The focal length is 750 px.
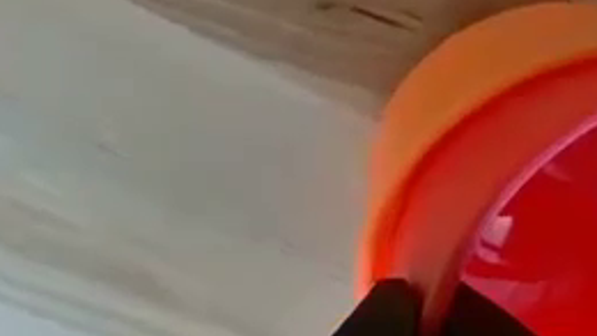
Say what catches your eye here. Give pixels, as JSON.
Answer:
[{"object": "orange cup", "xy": [540, 56]}]

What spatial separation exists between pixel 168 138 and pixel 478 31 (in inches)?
2.94

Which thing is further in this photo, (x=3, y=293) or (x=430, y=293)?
(x=3, y=293)

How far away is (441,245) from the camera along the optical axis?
0.331 ft

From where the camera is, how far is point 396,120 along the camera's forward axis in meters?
0.160

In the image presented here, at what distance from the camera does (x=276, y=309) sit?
0.193 meters

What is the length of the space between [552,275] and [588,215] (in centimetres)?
1.5

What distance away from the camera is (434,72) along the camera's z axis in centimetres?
15.3

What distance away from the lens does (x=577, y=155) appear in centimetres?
14.7

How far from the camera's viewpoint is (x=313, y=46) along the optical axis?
16.6 centimetres

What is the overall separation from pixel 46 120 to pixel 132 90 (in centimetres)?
2.2

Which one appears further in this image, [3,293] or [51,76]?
[3,293]

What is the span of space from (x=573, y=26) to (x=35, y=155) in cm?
12.4

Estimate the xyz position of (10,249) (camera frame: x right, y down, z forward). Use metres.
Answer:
(-0.071, 0.021, 0.191)

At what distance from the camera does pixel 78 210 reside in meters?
0.186

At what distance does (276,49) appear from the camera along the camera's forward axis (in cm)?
16.7

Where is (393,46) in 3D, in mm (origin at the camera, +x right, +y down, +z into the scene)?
(21, -27, 165)

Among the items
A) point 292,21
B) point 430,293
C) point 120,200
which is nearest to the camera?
point 430,293
